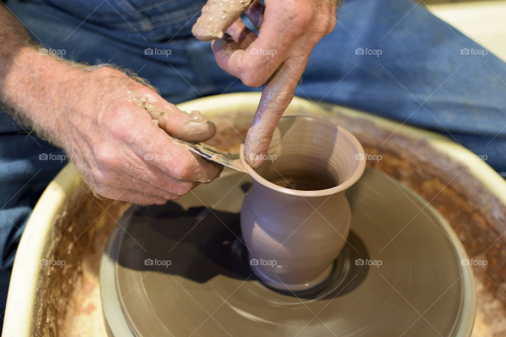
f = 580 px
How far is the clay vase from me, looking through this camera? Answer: around 42.4 cm
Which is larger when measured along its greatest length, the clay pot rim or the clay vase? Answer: the clay vase
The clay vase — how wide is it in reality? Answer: around 8.1 cm
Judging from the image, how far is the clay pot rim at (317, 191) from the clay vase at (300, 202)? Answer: around 1.8 cm
